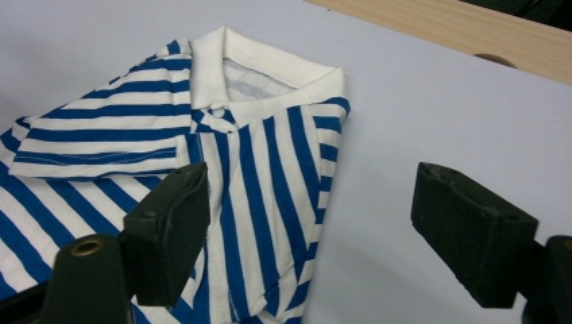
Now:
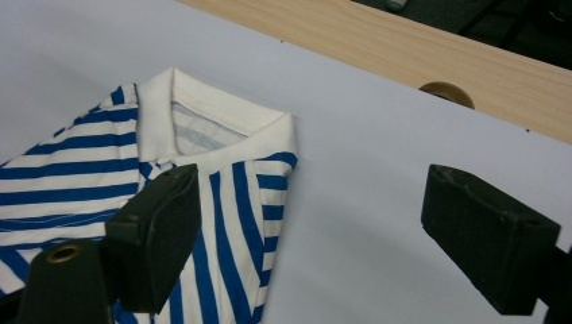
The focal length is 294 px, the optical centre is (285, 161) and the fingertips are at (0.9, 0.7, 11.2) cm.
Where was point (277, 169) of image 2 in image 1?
[333, 112]
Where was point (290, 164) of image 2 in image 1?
[345, 109]
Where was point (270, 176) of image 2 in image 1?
[327, 117]
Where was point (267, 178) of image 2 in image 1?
[324, 120]
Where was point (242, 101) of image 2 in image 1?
[293, 57]
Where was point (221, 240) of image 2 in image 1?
[277, 176]
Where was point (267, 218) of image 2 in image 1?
[324, 156]
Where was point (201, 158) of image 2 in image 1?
[254, 105]
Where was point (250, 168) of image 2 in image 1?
[306, 111]
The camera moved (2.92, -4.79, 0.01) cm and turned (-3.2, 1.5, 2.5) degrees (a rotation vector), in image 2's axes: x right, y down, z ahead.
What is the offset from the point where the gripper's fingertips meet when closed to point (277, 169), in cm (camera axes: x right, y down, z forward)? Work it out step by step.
In image 1: (333, 112)
Lens distortion: small
With the camera's turn undone = (333, 112) rotated by (3.2, -1.5, -2.5) degrees = (323, 93)
Parallax in y = 93 − 169 = -76 px
Pixels from centre = 93 − 161 = -68 px
Depth = (focal length × move down − pixels from centre × move ahead) / parallax = (294 × (-4.79) − (-68) × 0.01) / (-76) = (-1408.26 − (-0.68)) / (-76) = -1407.58 / (-76) = 18.5 cm
Right of the camera = (x − centre x) × depth / focal length = (277 − 285) × 18.5 / 294 = -0.5 cm
Down from the camera = (y − centre y) × depth / focal length = (169 − 161) × 18.5 / 294 = 0.5 cm
From the fingertips = (right, down, depth) − fingertips = (-0.5, 0.5, 18.5) − (0.9, 0.7, 11.2) = (-1.4, -0.2, 7.3) cm
Between the fingers? no
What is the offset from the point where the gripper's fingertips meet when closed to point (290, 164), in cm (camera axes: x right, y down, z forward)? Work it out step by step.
In image 1: (345, 109)
Lens distortion: small
With the camera's turn undone = (345, 109) rotated by (3.2, -1.5, -2.5) degrees = (335, 90)
Parallax in y = 90 − 164 = -74 px
Pixels from centre = 90 − 161 = -71 px
Depth = (focal length × move down − pixels from centre × move ahead) / parallax = (294 × (-4.79) − (-71) × 0.01) / (-74) = (-1408.26 − (-0.71)) / (-74) = -1407.55 / (-74) = 19.0 cm
Right of the camera = (x − centre x) × depth / focal length = (290 − 285) × 19.0 / 294 = 0.3 cm
Down from the camera = (y − centre y) × depth / focal length = (164 − 161) × 19.0 / 294 = 0.2 cm
From the fingertips = (right, down, depth) − fingertips = (0.3, 0.2, 19.0) − (0.9, 0.7, 11.2) = (-0.6, -0.5, 7.8) cm
Between the fingers? no
